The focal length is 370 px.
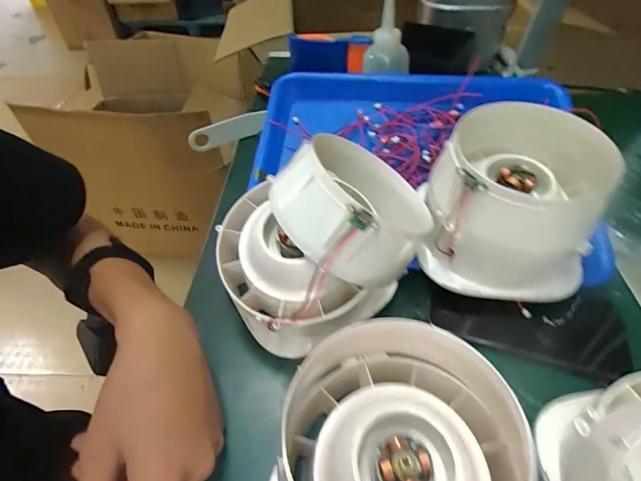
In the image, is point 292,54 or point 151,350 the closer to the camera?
point 151,350

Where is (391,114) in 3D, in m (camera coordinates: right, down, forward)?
(0.083, -0.148, 0.438)

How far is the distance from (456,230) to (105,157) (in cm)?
100.5

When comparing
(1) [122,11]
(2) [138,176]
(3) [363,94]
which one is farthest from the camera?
(1) [122,11]

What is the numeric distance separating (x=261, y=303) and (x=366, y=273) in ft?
0.27

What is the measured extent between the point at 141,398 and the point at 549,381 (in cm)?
28.1

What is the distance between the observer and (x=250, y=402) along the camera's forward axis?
312mm

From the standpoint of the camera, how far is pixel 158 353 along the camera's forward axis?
225 mm

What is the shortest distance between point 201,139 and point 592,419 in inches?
18.48

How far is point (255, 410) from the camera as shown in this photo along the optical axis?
0.31 meters

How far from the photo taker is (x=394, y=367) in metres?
0.24

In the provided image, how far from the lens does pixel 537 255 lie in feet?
0.91

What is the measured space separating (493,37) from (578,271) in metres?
0.46

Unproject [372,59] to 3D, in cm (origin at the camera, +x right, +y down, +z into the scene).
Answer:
(6.4, -22.0, 45.4)

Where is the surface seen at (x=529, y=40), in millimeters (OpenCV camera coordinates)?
(303, -290, 542)

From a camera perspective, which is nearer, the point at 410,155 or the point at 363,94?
the point at 410,155

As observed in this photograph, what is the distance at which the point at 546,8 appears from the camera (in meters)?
0.50

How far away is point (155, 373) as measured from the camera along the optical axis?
221mm

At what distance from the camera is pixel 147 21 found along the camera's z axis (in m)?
2.30

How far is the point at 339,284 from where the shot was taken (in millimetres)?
271

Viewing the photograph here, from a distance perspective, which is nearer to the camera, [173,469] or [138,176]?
[173,469]

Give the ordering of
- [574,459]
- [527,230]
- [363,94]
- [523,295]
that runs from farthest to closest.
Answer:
1. [363,94]
2. [523,295]
3. [527,230]
4. [574,459]

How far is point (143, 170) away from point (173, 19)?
167.3 cm
